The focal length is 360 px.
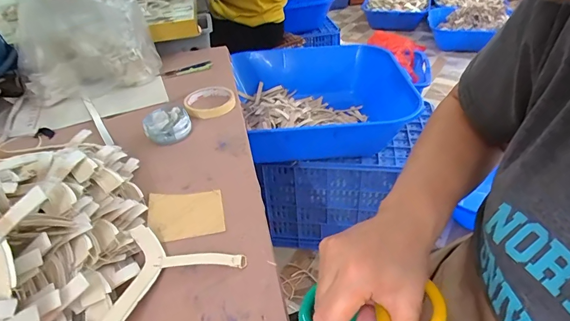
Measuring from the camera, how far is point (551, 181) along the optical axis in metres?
0.218

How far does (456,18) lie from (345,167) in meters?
2.044

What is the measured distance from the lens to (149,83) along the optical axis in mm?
753

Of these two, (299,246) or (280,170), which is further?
(299,246)

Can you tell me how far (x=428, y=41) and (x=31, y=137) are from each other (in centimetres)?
250.7

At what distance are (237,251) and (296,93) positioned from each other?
959 mm

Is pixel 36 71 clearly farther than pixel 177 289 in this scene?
Yes

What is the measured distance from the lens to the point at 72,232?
333 millimetres

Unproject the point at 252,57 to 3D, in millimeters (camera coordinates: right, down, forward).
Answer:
(-114, -357, 1254)

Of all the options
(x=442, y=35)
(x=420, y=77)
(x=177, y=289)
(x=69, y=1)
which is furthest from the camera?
(x=442, y=35)

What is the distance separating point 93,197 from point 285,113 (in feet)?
2.650

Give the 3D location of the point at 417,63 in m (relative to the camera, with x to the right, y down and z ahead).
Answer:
(0.639, -0.470, 1.748)

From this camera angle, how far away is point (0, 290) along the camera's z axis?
26.6 centimetres

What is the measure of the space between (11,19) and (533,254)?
1.136 metres

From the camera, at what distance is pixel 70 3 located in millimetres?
633

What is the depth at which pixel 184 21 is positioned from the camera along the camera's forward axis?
80.4 cm

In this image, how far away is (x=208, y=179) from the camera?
50.0cm

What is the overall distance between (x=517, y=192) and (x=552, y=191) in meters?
0.025

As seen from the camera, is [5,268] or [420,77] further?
[420,77]

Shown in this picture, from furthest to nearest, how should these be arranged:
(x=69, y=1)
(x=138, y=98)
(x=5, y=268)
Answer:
1. (x=138, y=98)
2. (x=69, y=1)
3. (x=5, y=268)

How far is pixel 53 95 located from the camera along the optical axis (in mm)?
681

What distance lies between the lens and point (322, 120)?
1159 mm

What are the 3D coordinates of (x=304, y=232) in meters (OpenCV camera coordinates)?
(0.066, 0.238, 1.204)
